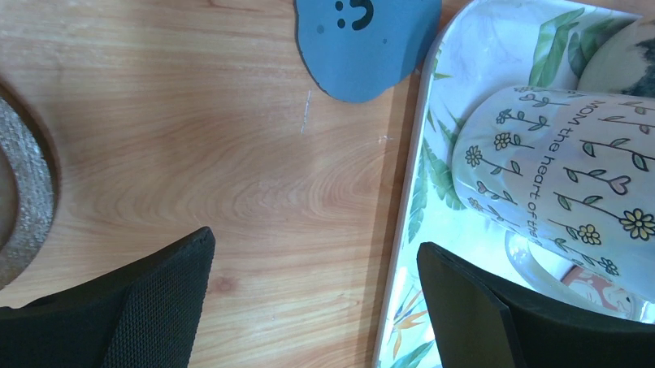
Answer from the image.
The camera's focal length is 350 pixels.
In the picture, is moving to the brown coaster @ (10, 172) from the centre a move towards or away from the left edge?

towards

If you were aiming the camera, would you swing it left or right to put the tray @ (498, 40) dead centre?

right

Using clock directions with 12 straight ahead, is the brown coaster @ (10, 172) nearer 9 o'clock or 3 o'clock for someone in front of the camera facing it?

3 o'clock

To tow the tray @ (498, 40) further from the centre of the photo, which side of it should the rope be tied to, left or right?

right

